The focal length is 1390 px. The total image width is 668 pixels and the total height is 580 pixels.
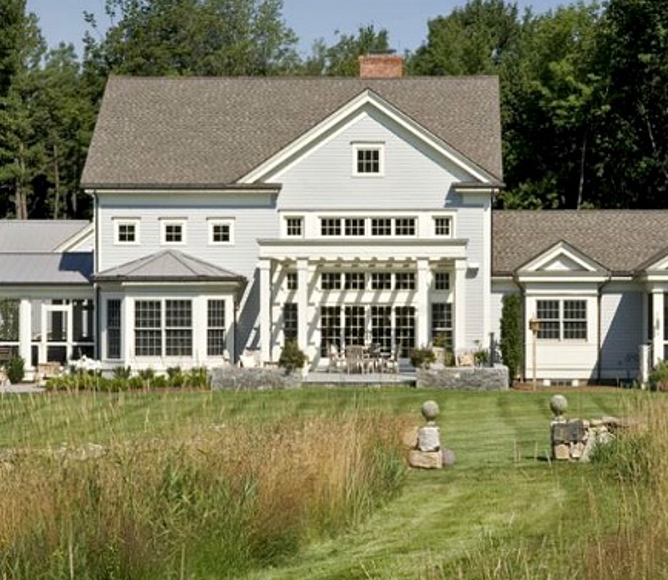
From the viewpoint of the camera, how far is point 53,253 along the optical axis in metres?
40.6

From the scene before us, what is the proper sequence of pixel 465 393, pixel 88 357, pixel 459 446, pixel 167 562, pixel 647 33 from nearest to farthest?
1. pixel 167 562
2. pixel 459 446
3. pixel 465 393
4. pixel 88 357
5. pixel 647 33

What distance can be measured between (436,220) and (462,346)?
3.70m

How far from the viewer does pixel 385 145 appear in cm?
3703

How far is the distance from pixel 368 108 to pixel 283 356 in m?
7.94

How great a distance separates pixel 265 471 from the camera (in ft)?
39.6

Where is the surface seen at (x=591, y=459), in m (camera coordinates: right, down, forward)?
(3.02, 1.98, 16.22)

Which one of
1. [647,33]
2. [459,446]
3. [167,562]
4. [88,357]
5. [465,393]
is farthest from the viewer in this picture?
[647,33]

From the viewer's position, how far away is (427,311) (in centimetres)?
3531

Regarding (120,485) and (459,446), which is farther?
(459,446)

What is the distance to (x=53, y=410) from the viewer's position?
14984 mm

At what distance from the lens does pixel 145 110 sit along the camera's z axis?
133 ft

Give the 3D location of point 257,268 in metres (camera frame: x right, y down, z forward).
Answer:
(-2.01, -0.57, 36.83)

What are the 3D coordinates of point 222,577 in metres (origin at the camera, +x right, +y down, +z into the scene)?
(-0.85, 2.20, 10.63)

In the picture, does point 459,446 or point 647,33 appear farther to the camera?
point 647,33

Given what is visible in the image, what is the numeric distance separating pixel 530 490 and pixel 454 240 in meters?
21.1

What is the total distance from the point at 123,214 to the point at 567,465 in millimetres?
23660

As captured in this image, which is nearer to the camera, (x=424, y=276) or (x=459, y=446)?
(x=459, y=446)

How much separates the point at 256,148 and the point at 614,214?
33.5 ft

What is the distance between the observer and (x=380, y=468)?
14.1m

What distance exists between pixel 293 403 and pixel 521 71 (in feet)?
114

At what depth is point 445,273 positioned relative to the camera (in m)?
37.1

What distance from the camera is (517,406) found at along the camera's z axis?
26476 mm
